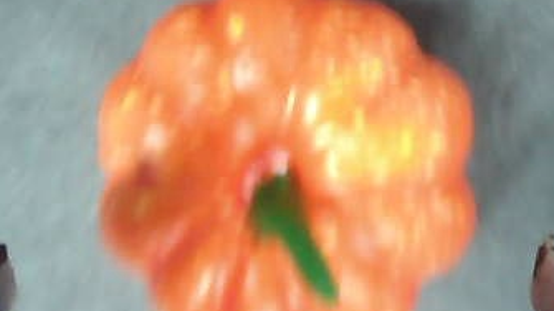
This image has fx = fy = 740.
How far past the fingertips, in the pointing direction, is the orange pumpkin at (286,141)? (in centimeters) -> 1.8 cm
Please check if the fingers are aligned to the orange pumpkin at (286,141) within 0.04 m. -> Yep
